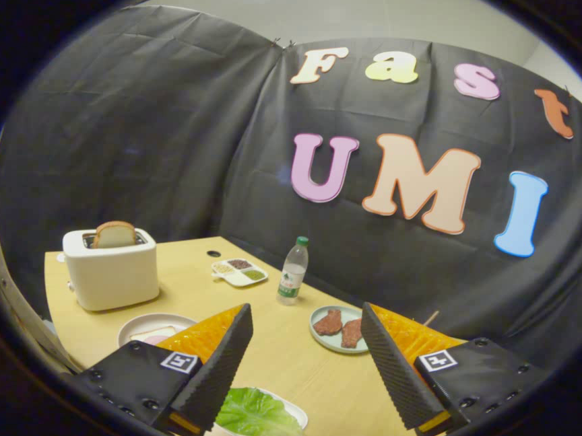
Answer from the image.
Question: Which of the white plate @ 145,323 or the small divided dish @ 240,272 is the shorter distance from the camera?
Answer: The white plate sits closer.

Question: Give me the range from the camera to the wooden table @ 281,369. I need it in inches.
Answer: Close to 13.3 inches.

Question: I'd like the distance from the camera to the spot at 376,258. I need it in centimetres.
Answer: Its depth is about 69.6 centimetres.

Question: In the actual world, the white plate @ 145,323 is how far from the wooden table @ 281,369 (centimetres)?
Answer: About 29.2 centimetres apart.

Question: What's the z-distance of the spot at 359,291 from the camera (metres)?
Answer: Looks like 0.735 metres.

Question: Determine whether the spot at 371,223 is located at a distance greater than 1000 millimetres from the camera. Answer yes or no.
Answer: no

